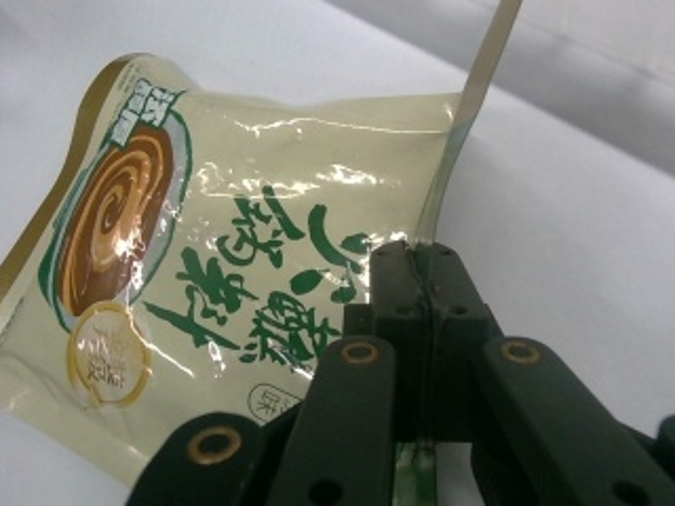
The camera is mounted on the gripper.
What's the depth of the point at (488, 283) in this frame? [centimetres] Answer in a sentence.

Looking through the camera, the point at (488, 283) is about 11.5 cm away.

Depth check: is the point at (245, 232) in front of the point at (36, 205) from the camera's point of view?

yes

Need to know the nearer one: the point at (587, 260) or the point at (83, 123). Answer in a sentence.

Depth-wise, of the point at (587, 260) and the point at (83, 123), the nearer is the point at (587, 260).

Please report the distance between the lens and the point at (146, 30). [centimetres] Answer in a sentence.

The distance between the lens and the point at (146, 30) is 19.0 cm.

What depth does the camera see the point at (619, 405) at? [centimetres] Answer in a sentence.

From where the picture was taken, the point at (619, 405) is about 9.7 cm away.

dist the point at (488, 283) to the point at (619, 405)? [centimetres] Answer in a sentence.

The direct distance between the point at (488, 283) and the point at (619, 405) works out to 4.0 cm.

